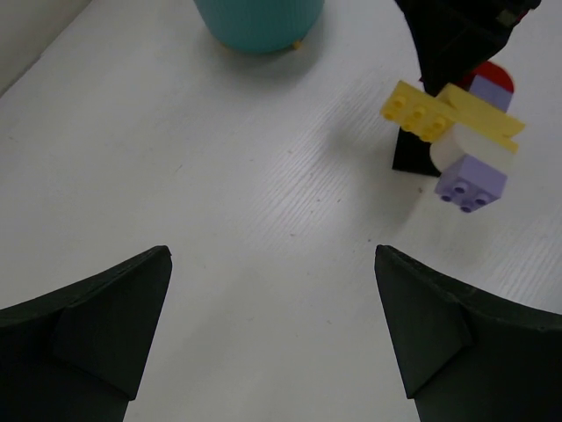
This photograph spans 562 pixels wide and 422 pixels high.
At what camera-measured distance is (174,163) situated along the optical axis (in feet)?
1.239

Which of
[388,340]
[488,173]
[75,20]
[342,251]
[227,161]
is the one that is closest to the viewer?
[488,173]

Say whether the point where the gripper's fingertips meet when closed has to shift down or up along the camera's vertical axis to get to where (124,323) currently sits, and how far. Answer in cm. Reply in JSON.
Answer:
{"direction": "down", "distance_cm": 1.9}

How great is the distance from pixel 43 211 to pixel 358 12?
0.429m

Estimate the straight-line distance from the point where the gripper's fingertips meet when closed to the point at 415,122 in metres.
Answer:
0.172

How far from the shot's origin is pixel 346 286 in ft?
1.042

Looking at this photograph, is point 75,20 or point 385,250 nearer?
point 385,250

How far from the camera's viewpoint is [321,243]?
33.2 cm

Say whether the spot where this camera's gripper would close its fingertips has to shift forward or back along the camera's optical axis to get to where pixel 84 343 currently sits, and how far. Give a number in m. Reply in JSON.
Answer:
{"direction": "back", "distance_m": 0.061}

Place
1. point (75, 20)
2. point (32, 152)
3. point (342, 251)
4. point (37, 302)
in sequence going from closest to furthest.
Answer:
point (37, 302), point (342, 251), point (32, 152), point (75, 20)

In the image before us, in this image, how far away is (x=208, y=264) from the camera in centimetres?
34.1

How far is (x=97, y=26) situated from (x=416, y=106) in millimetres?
435

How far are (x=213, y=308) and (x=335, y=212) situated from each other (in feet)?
0.491

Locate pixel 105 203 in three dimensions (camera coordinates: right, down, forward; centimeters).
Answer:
(-19.6, -1.4, 37.6)

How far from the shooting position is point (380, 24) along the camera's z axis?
0.391 m

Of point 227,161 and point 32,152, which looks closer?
point 227,161

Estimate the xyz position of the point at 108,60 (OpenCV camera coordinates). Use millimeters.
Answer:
(-223, -198, 433)

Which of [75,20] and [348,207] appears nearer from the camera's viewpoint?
[348,207]

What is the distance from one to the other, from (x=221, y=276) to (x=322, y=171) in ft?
0.477

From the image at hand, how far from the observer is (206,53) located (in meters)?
0.414

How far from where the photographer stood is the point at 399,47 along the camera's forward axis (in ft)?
1.244

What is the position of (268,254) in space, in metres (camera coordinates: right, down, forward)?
(-0.015, 0.038, 0.336)

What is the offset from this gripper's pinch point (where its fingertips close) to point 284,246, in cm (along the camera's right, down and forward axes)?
(0.6, 1.4, 18.6)

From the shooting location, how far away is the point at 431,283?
9.7 cm

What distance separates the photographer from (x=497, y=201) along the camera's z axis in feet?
1.047

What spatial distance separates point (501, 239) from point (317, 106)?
0.223m

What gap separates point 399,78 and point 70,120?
0.389 meters
